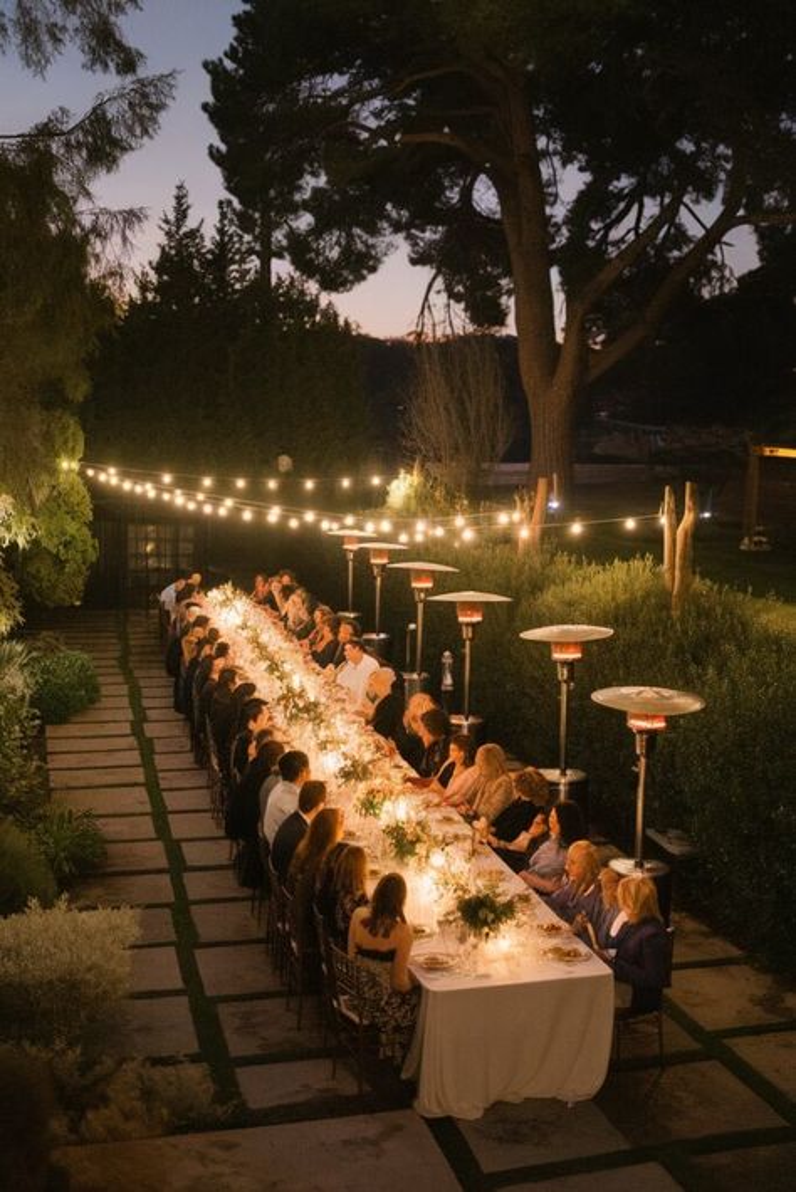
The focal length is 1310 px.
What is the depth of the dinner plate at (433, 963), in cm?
616.0
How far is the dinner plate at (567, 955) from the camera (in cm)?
621.5
